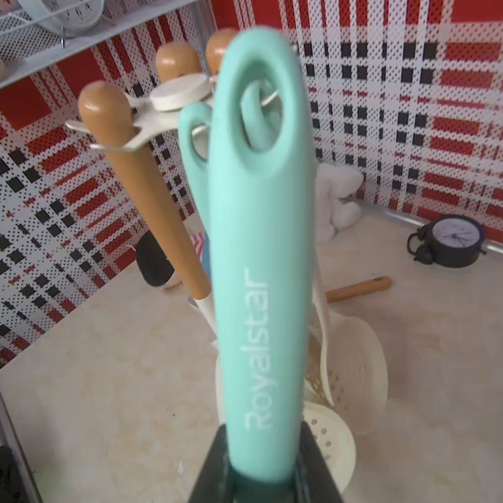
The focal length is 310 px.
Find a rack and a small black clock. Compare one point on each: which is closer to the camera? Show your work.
Rack: pixel (28, 47), depth ≈ 45.0 cm
Small black clock: pixel (452, 236), depth ≈ 53.6 cm
Comparison: 45.0 < 53.6
Closer to the camera: rack
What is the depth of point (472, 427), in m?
0.38
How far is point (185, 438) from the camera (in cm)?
44.8
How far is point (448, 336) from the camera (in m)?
0.46
